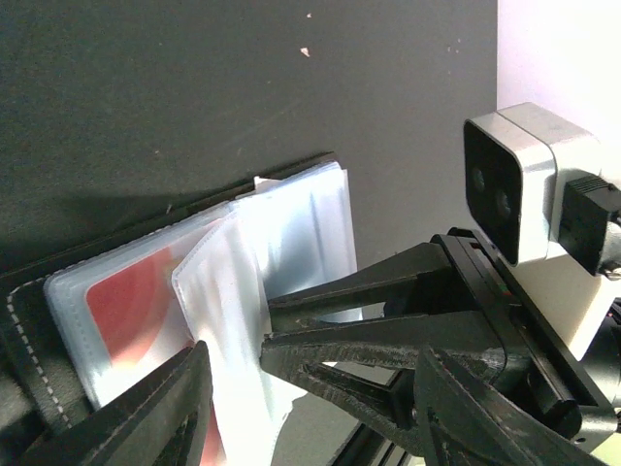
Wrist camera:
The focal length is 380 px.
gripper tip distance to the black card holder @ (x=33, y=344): 2.8 inches.
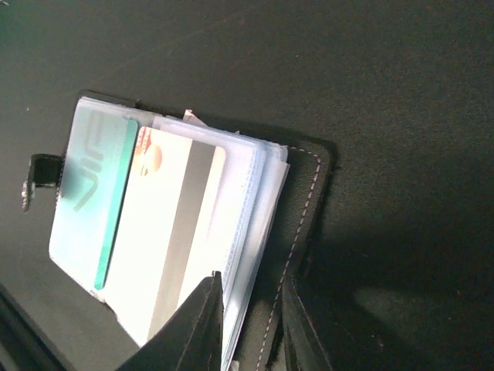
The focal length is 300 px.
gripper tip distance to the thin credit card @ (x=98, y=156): 4.2 inches.
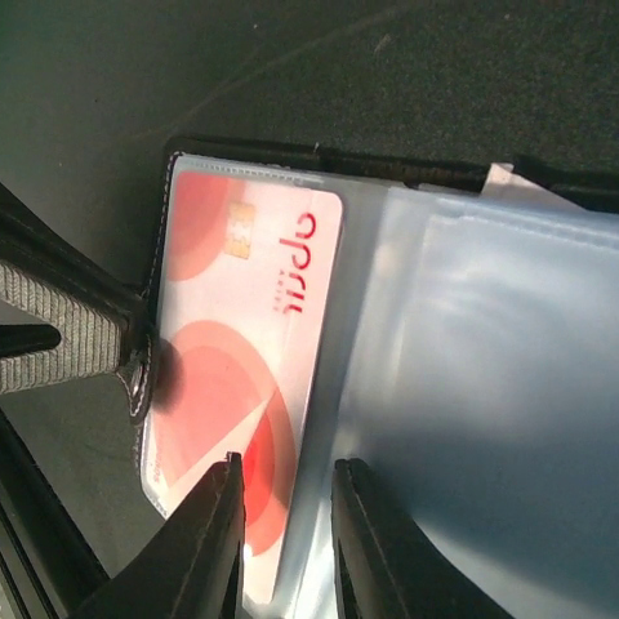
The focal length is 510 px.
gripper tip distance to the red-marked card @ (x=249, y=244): 1.9 inches.
